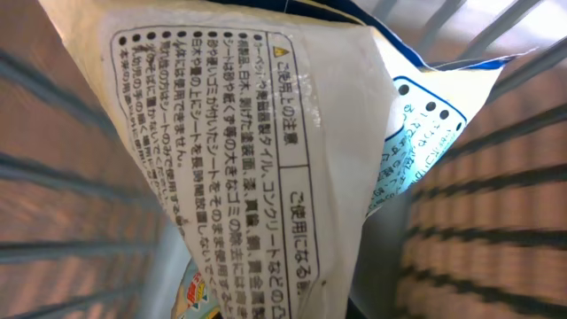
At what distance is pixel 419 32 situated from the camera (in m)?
0.197

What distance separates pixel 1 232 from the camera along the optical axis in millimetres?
122

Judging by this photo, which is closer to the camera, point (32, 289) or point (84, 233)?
point (32, 289)

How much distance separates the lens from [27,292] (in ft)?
0.470

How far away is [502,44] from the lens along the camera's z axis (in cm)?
18.3

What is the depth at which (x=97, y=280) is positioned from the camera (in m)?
0.195

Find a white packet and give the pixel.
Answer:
[265, 159]

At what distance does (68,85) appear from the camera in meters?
0.135

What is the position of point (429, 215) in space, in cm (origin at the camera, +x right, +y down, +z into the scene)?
(13.5, 5.3, 26.9)

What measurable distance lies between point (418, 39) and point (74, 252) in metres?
0.261

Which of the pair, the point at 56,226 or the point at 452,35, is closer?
the point at 56,226

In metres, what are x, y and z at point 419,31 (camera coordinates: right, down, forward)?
(0.092, -0.088, 0.196)

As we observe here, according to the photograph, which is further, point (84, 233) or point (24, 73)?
point (84, 233)

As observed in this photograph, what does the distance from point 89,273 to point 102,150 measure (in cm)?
8.4

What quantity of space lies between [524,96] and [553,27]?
4.4cm

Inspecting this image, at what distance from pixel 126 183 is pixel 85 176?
0.040 m

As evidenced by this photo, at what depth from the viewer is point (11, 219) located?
12.5 cm

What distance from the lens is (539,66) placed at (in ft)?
0.592
